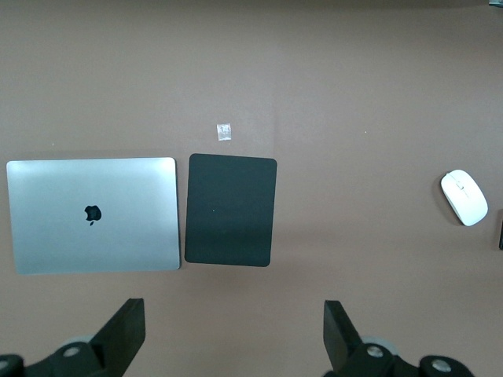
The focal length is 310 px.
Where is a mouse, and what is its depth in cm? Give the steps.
Position in the image: (464, 197)
Edges: (450, 172), (479, 221)
Span in the image = √((479 − 450)² + (221 − 172)²) = 57 px
Physical span ≈ 11.3 cm
Distance = focal length × physical span / span in the image = 310 × 11.3 / 57 = 61.5 cm
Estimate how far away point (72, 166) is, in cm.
54.9
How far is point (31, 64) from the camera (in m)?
0.543
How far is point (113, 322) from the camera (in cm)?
12.6
